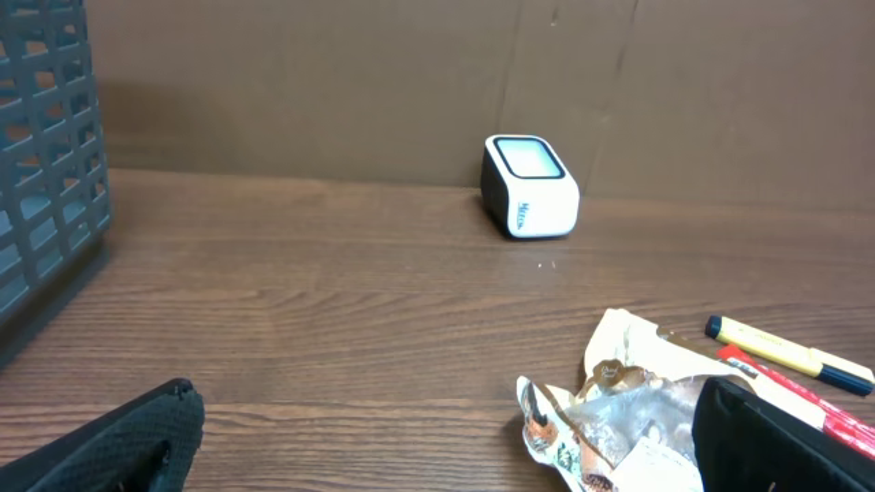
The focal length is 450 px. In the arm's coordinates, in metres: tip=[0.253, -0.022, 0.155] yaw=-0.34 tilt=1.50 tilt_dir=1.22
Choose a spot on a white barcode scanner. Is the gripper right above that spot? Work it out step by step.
White barcode scanner: pixel (529, 190)
Going straight down, the gripper lands: below the image
Offset right in the image ≈ 0.110 m
Offset up in the image ≈ 0.388 m
Image right, in the arm's axes = (cos(yaw), sin(yaw)) = (cos(-0.34), sin(-0.34)) = (0.943, -0.333)
Image up, in the arm's axes = (-sin(yaw), cos(yaw)) = (0.333, 0.943)
Move = offset right * image right + offset up * image up = 0.110 * (0.943, -0.333) + 0.388 * (0.333, 0.943) = (0.233, 0.329) m
Target = tip + move = (0.253, -0.022) + (0.233, 0.329) = (0.486, 0.307) m
Length of the move = sqrt(0.233^2 + 0.329^2) = 0.403 m
Lined up (within 0.02 m)? 0.403 >= 0.02, so no
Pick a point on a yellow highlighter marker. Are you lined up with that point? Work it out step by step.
Yellow highlighter marker: pixel (837, 371)
Going straight down, the gripper lands: below the image
Offset right in the image ≈ 0.336 m
Offset up in the image ≈ 0.189 m
Image right, in the arm's axes = (cos(yaw), sin(yaw)) = (cos(-0.34), sin(-0.34)) = (0.943, -0.333)
Image up, in the arm's axes = (-sin(yaw), cos(yaw)) = (0.333, 0.943)
Move = offset right * image right + offset up * image up = 0.336 * (0.943, -0.333) + 0.189 * (0.333, 0.943) = (0.380, 0.066) m
Target = tip + move = (0.253, -0.022) + (0.380, 0.066) = (0.633, 0.044) m
Length of the move = sqrt(0.380^2 + 0.066^2) = 0.386 m
Lined up (within 0.02 m)? 0.386 >= 0.02, so no
